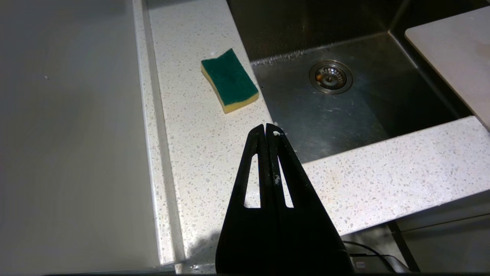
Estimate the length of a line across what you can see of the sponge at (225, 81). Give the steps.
Physical size ≈ 5.7 cm
Edge pixels: (213, 88), (245, 71)
Size in pixels = √((245 - 213)² + (88 - 71)²) = 36 px
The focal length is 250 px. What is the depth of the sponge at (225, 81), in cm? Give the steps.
Distance = focal length × physical size / size in pixels = 250 × 5.7 / 36 = 39.6 cm
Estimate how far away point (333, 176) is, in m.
0.329
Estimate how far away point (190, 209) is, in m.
0.327
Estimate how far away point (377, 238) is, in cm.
104.7
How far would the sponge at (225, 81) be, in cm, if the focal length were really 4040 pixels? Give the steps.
Distance = focal length × physical size / size in pixels = 4040 × 5.7 / 36 = 639.7 cm
